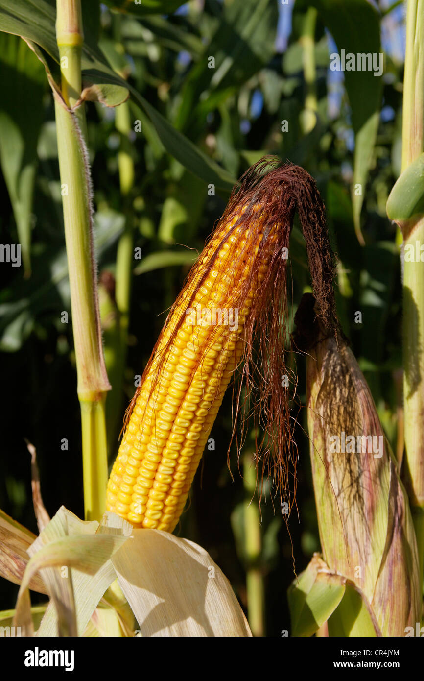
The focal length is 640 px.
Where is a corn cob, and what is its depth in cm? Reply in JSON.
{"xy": [210, 352], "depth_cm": 31.4}
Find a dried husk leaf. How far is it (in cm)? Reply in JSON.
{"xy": [176, 588], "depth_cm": 32.3}
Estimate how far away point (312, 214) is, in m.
0.322
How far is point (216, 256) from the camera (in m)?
0.314
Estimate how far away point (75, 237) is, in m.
0.326
